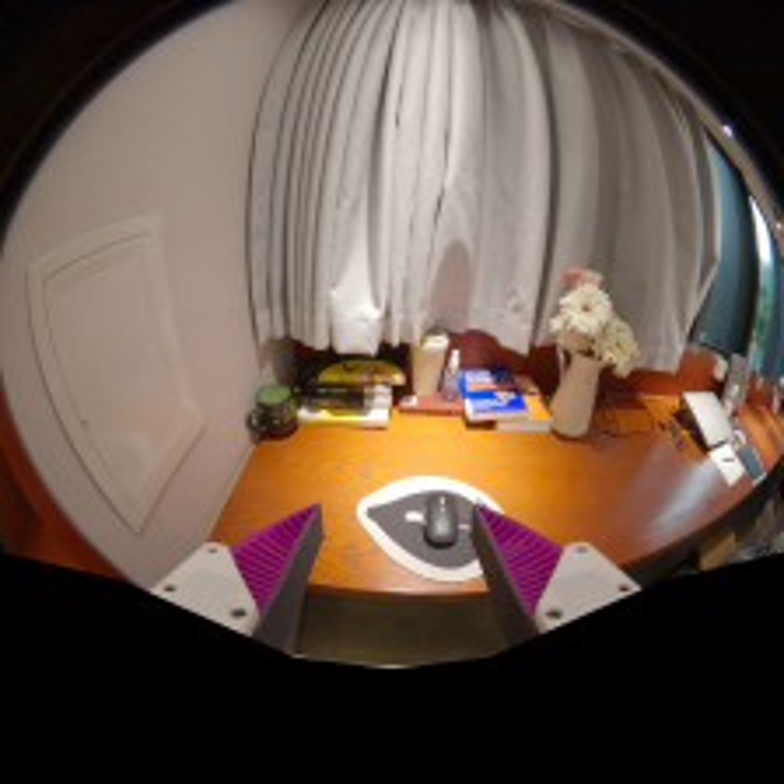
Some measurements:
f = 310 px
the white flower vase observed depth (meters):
0.653
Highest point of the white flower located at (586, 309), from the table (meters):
0.362
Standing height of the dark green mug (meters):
0.101
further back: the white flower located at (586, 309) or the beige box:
beige box
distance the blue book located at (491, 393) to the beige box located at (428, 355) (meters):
0.191
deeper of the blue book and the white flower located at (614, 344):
blue book
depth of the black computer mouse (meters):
0.478
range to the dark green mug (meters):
0.627
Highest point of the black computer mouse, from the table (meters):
0.034
